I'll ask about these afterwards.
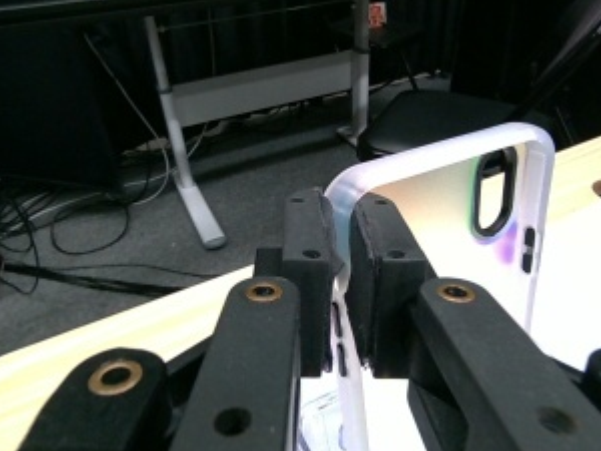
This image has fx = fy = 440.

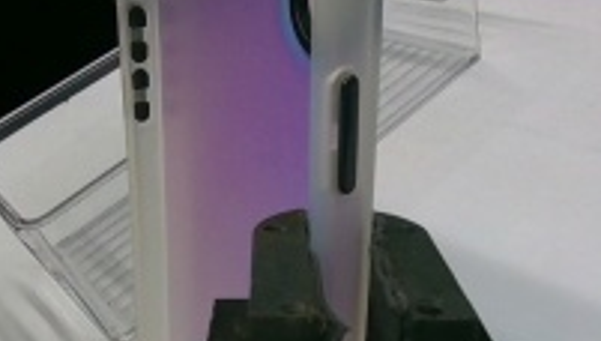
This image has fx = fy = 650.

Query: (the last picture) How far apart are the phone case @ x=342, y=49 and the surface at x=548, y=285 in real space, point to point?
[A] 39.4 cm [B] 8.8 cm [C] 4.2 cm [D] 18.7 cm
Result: [D] 18.7 cm
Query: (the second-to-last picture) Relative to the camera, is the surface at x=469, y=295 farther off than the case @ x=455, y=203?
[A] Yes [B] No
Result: [B] No
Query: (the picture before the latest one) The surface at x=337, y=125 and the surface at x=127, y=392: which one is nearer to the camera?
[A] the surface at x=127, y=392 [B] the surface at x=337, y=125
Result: [A] the surface at x=127, y=392
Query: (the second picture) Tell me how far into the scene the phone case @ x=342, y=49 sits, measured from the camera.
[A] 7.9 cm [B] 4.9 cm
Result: [A] 7.9 cm
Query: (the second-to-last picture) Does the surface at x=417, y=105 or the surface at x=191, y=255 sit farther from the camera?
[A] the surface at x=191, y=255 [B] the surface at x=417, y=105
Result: [A] the surface at x=191, y=255
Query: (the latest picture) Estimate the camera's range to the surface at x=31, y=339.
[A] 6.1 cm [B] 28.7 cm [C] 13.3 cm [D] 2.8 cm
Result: [B] 28.7 cm
